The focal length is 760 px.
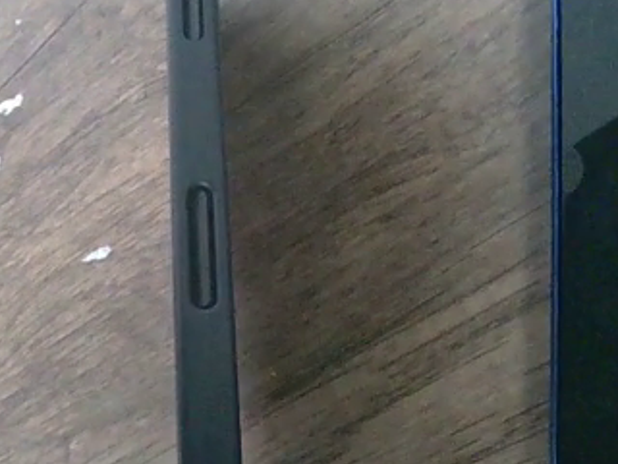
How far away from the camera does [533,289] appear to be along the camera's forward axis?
0.453 ft

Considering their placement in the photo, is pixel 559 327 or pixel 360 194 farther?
pixel 360 194

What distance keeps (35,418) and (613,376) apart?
144mm

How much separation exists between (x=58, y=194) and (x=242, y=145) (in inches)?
2.54

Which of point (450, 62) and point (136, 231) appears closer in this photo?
point (450, 62)

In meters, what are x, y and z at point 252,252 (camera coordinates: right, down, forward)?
(-0.013, 0.005, 0.171)

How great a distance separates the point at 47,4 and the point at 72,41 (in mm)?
22

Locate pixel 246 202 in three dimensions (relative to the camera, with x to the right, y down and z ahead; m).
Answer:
(-0.015, -0.007, 0.175)

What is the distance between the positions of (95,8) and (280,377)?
12.8cm

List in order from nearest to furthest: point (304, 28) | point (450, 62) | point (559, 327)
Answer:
point (559, 327)
point (450, 62)
point (304, 28)

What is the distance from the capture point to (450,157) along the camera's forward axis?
0.497 ft

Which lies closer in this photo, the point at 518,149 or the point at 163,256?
the point at 518,149

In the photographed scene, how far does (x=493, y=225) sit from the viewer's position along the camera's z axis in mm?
144

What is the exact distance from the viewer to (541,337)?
0.445ft

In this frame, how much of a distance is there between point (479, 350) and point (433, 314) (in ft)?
0.036

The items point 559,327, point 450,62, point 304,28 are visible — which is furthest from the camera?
point 304,28

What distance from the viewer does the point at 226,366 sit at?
88 mm

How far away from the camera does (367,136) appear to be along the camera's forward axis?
0.162 metres

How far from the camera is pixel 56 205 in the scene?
21.0 cm

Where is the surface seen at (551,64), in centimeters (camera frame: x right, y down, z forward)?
(4.4, -3.0, 14.5)

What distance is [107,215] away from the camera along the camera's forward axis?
7.79 inches

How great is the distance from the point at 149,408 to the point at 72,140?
8.3 centimetres

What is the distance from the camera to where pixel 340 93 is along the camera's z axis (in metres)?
0.168
